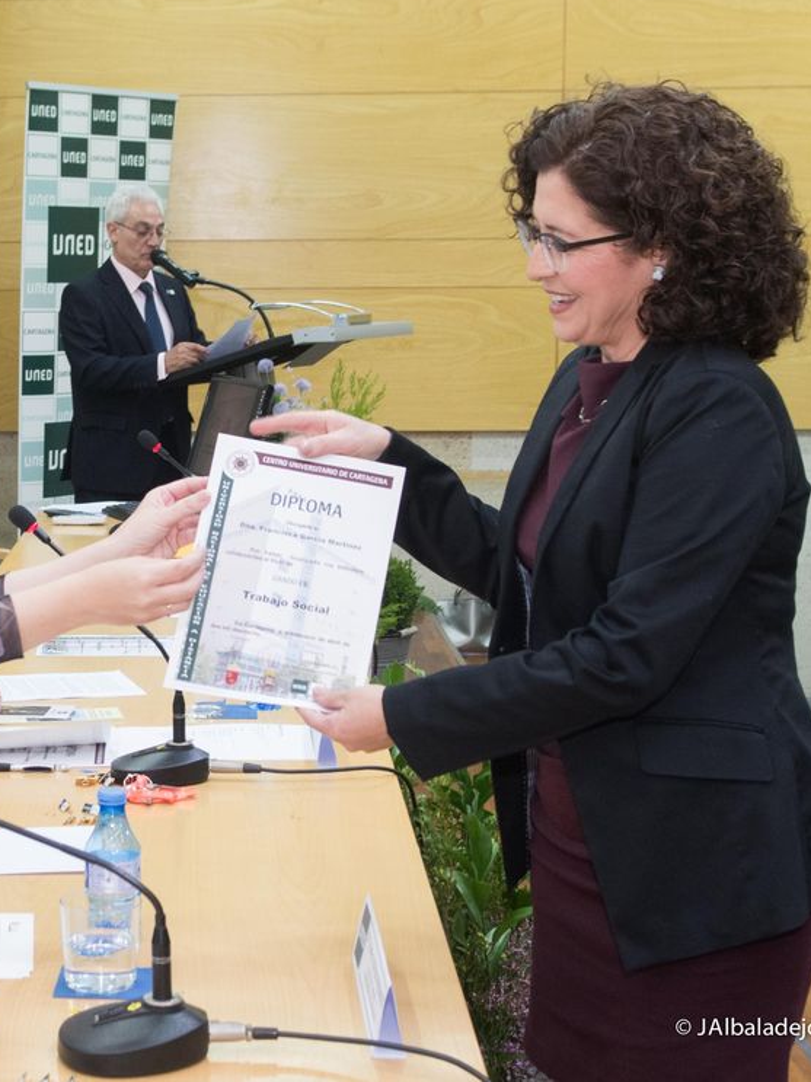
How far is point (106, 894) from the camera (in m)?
1.855
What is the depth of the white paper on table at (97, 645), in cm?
352.5
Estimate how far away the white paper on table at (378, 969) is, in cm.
170.1
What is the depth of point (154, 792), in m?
2.497
